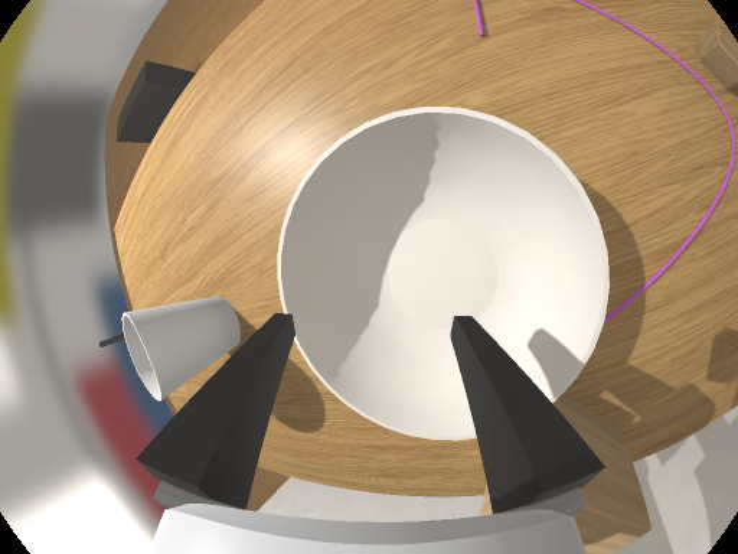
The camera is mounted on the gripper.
the cup at pixel (179, 341)–the bowl at pixel (436, 256) distance	9 in.
the cup at pixel (179, 341) distance to camera	8 in.
closest between the bowl at pixel (436, 256) and point (114, 339)	The bowl at pixel (436, 256).
which nearer point (548, 215) or point (190, 152)	Point (548, 215).
true distance point (399, 136) to point (190, 152)	11 in.
point (366, 434) depth	9 in.
depth reading for point (395, 173)	6 in.
